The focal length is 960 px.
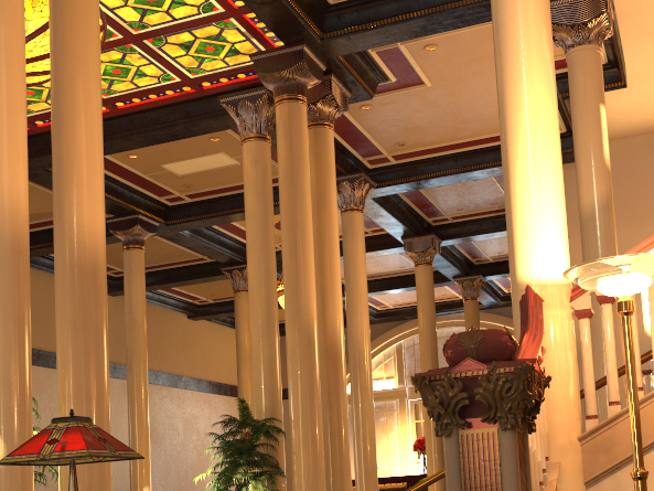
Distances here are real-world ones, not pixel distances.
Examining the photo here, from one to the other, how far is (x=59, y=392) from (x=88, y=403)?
0.79ft

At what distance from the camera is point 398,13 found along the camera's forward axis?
10.6 metres

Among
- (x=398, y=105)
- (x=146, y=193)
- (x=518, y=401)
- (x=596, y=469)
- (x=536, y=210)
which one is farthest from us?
(x=146, y=193)

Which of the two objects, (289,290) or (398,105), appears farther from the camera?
(398,105)

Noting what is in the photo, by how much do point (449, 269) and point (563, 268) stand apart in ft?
53.6

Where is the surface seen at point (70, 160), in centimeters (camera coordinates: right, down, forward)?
(-178, -57, 688)

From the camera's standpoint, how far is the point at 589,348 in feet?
17.7

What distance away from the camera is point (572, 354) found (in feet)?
17.7

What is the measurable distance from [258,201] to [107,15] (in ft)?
8.63

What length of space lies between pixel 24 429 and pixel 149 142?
8.10 m

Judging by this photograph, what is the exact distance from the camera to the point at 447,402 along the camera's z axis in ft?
11.9

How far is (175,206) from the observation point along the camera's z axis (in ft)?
56.0

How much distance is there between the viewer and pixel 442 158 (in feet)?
50.6

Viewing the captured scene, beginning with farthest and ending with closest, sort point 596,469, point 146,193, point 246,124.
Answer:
point 146,193 > point 246,124 > point 596,469

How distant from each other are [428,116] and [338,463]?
548cm

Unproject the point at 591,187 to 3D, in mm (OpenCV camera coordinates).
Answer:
(2667, -578, 9791)

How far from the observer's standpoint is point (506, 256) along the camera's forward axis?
22.2 m

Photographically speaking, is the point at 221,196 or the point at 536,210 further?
the point at 221,196

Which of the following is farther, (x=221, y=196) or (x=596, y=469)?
(x=221, y=196)

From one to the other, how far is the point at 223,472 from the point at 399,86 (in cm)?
559

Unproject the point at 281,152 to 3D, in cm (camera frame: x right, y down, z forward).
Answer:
(-50, -99, 1085)

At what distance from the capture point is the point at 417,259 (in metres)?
18.8

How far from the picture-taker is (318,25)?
35.3 feet
